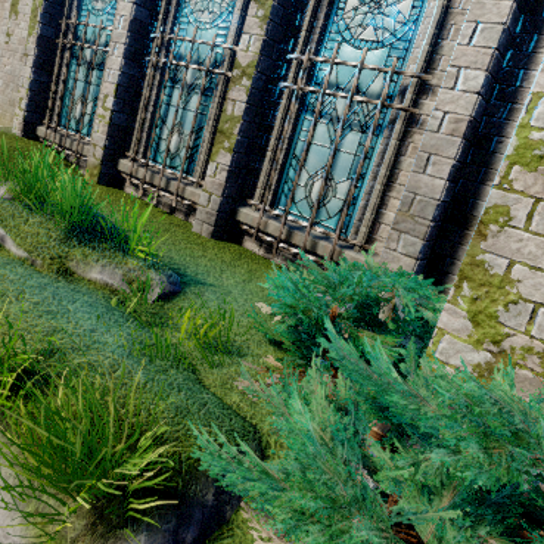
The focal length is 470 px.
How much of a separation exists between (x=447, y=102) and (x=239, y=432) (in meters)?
4.26

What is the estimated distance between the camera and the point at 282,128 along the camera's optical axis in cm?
698

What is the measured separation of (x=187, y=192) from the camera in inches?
310

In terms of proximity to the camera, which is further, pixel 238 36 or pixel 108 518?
pixel 238 36

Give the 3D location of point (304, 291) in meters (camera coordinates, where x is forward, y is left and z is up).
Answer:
(4.03, -0.24, -0.14)

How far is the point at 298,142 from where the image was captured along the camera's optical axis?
700 cm

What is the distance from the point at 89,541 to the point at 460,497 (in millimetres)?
1914

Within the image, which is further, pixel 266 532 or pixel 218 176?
pixel 218 176

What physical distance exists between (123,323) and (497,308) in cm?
305

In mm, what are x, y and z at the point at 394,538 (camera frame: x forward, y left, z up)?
(1662, -372, -836)

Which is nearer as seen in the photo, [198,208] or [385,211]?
[385,211]

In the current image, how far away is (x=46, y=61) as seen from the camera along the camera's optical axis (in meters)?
9.72

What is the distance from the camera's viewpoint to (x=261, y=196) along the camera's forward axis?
725 cm

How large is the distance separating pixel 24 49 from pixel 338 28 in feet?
26.8

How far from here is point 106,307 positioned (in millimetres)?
4561

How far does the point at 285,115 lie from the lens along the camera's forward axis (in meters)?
6.90

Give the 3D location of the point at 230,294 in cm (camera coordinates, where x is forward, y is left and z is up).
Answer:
(566, 52, -24)

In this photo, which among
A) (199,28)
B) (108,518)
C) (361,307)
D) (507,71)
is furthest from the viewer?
(199,28)

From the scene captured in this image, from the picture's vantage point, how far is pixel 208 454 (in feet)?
6.69

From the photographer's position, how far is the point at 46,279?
14.9 ft

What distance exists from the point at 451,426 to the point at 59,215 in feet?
15.9

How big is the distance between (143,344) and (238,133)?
13.0 ft

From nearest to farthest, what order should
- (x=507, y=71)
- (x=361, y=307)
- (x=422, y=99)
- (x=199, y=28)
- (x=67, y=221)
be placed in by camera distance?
(x=361, y=307) → (x=67, y=221) → (x=507, y=71) → (x=422, y=99) → (x=199, y=28)
